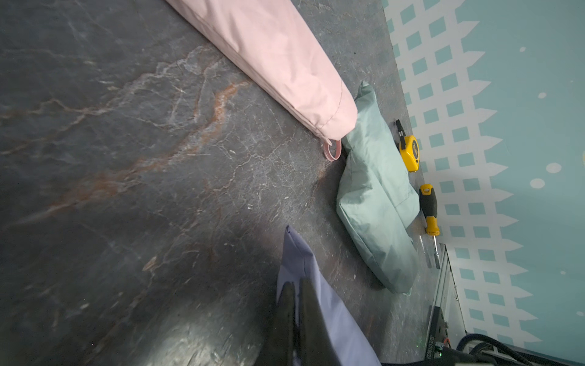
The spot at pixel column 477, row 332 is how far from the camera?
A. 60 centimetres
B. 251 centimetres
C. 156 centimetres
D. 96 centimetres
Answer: A
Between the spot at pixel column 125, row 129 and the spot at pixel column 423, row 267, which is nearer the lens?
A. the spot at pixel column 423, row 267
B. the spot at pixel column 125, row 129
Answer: B
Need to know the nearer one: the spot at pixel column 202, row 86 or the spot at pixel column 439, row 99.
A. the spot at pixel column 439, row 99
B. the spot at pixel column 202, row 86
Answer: B
